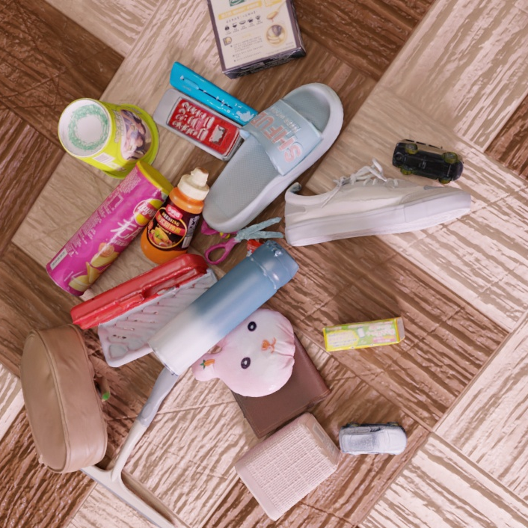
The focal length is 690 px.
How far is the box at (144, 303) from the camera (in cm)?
96.3
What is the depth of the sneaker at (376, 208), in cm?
88.8
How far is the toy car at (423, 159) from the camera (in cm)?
88.5
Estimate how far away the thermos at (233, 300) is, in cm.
90.6
